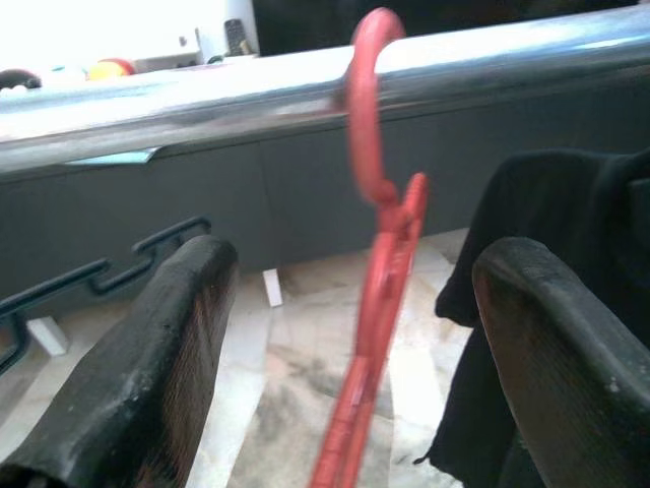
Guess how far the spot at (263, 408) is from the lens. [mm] 882 mm
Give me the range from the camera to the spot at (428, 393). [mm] 887 mm
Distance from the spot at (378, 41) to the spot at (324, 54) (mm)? 18 mm
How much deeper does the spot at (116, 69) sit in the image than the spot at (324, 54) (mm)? 732 mm
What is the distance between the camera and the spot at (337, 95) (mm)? 120 mm
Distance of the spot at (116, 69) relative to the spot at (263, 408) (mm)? 785 mm
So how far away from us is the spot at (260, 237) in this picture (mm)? 878 mm
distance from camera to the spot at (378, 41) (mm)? 109 mm
